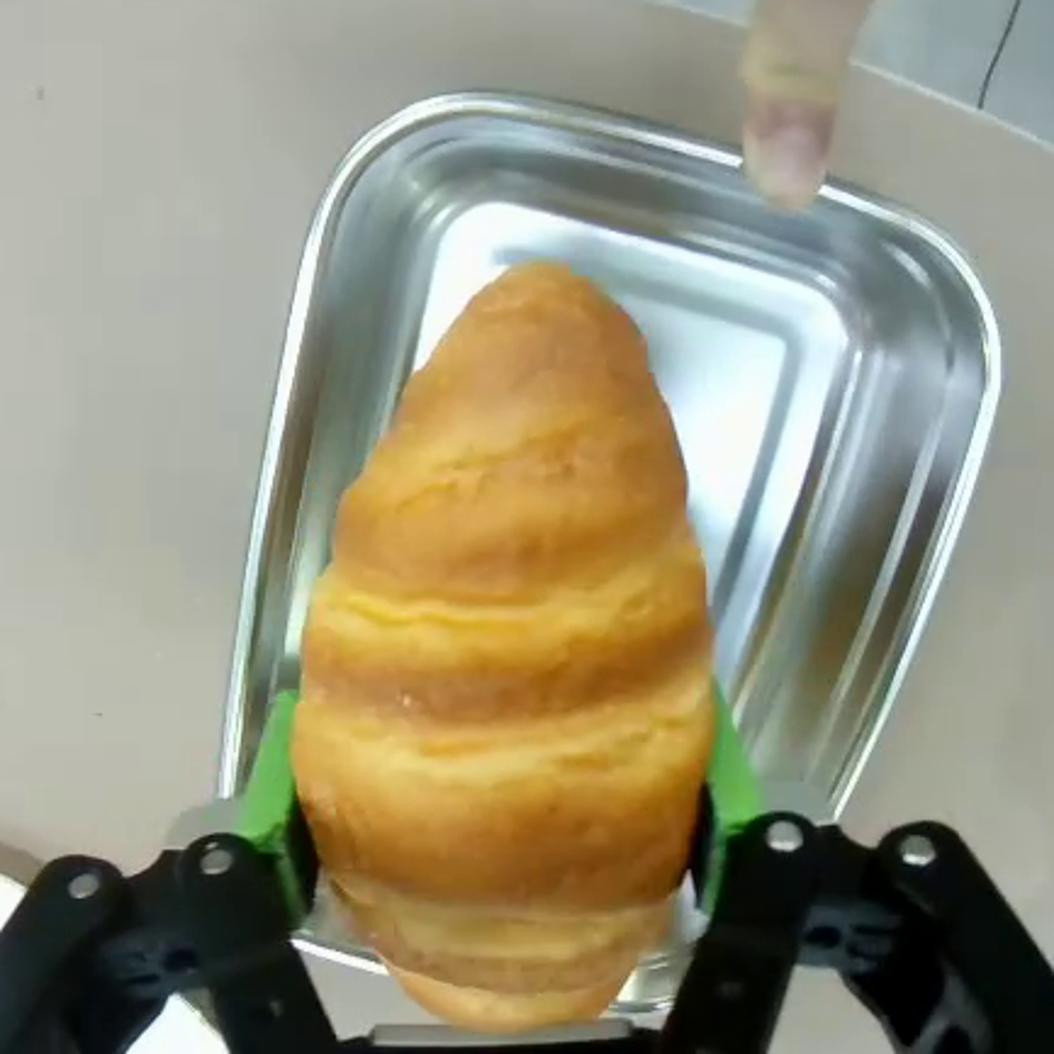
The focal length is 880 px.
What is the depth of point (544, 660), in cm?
10.2
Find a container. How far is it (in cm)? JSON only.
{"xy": [892, 497], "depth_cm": 16.8}
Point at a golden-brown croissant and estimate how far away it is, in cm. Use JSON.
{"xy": [507, 665], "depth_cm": 10.2}
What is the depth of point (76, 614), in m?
0.235
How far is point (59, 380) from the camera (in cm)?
21.7
